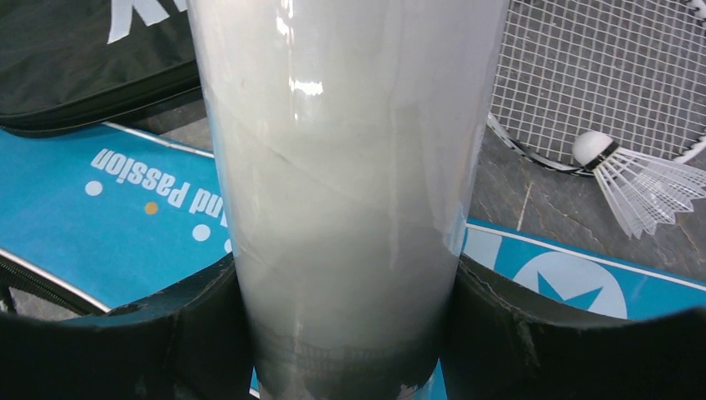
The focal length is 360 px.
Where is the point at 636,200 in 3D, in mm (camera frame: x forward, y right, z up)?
(249, 200, 1)

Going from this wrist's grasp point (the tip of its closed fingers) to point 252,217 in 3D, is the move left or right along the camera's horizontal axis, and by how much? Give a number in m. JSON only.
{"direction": "left", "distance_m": 0.019}

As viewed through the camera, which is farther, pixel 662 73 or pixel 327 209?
pixel 662 73

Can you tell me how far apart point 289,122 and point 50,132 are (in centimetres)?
27.1

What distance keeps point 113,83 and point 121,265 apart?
12.2 centimetres

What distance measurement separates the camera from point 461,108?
6.7 centimetres

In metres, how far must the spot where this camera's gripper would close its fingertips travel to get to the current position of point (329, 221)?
0.082

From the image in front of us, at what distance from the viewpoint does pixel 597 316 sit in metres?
0.072

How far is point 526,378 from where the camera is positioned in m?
0.064

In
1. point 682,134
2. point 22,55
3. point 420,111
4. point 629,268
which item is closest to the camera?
point 420,111

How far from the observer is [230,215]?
82 mm

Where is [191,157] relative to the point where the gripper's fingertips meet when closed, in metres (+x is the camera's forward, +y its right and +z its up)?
(0.111, -0.115, 0.049)

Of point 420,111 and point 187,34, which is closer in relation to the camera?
point 420,111

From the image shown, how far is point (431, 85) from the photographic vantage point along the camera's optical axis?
6.1cm

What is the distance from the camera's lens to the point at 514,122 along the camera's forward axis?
0.950ft

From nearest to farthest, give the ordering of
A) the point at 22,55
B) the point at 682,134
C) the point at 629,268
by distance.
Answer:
the point at 22,55
the point at 629,268
the point at 682,134

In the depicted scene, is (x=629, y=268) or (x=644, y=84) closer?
(x=629, y=268)

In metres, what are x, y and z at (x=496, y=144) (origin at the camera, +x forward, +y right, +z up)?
(0.298, 0.121, 0.047)

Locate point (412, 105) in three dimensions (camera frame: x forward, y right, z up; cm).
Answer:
(6.1, 1.0, 1.6)

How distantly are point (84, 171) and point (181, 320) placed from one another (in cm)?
23.6

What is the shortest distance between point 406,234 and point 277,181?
28 mm

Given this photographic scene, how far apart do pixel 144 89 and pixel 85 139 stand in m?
0.057

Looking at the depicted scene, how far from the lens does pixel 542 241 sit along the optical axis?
0.908ft

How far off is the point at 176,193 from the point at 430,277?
222 millimetres

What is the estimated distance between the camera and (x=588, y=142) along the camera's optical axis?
0.878 ft

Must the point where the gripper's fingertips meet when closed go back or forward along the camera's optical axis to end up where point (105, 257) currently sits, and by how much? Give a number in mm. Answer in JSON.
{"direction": "forward", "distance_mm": 88}

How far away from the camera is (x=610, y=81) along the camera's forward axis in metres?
0.299
